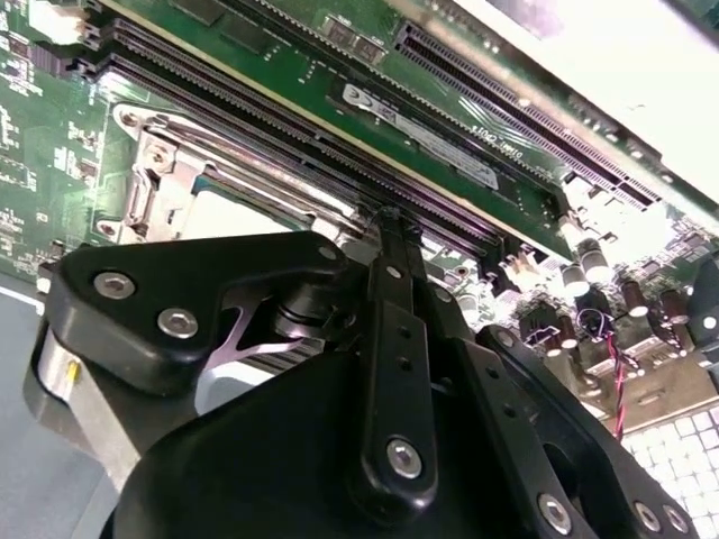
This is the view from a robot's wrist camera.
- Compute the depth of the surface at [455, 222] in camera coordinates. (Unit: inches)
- Its depth is about 6.1 in.
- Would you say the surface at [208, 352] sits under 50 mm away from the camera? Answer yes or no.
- No
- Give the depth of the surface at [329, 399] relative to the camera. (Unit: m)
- Estimated at 0.075 m.
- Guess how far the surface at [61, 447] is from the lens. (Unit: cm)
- 18.1 cm from the camera.
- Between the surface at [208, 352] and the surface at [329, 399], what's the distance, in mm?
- Best guess: 21 mm.
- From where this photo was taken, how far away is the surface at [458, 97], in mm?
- Maybe 123 mm.
